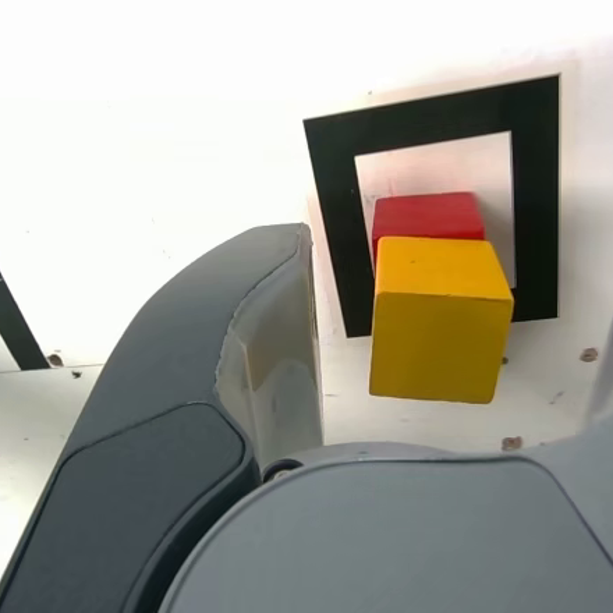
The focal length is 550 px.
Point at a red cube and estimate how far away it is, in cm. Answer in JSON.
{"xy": [445, 215], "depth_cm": 20.5}
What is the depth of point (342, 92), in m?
0.211
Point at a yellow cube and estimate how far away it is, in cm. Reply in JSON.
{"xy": [442, 312], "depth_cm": 15.9}
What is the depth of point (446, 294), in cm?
15.6
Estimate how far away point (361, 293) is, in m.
0.252
